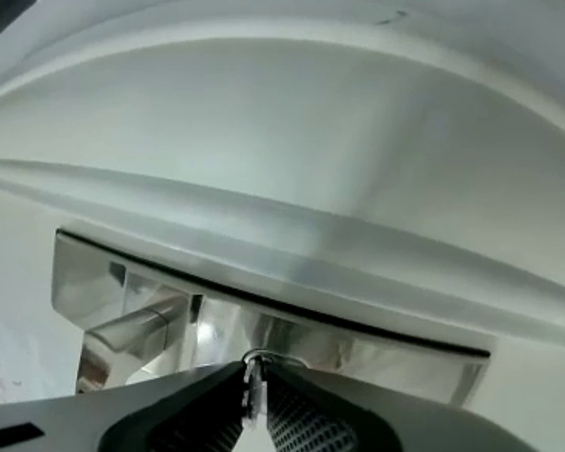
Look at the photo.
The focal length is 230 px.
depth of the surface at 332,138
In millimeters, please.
From where the picture was taken, the surface at 332,138 is about 83 mm away.
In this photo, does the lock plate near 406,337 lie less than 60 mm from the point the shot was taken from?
No
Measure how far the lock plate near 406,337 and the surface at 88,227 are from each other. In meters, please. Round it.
The surface at 88,227 lies at a distance from the lock plate near 406,337 of about 0.22 m.
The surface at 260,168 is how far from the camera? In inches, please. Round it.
The range from the camera to the surface at 260,168 is 4 in.
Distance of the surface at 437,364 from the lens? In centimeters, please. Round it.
The surface at 437,364 has a depth from the camera of 11 cm.
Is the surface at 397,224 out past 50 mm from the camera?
Yes
